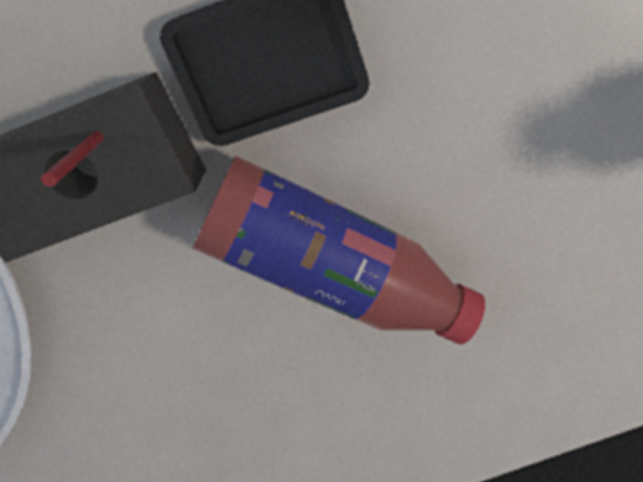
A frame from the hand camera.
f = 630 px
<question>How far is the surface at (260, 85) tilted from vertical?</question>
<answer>90 deg</answer>
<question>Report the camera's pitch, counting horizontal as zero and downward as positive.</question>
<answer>64 deg</answer>
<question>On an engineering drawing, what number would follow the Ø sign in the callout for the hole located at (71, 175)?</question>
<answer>24 mm</answer>
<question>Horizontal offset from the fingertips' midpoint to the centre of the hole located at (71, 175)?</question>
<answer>126 mm</answer>
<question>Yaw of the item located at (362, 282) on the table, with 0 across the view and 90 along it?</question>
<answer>27 deg</answer>
